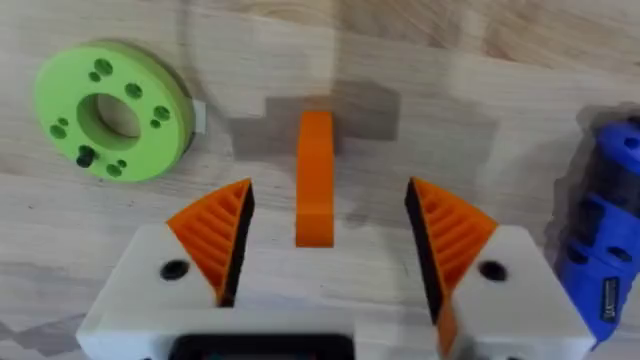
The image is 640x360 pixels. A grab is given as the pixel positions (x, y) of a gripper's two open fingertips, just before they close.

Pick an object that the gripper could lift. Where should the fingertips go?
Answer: [[277, 181], [352, 180]]

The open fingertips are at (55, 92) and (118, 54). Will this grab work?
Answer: No

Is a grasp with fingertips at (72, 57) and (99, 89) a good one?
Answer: No

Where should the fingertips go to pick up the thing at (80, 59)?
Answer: [[49, 36], [119, 107]]

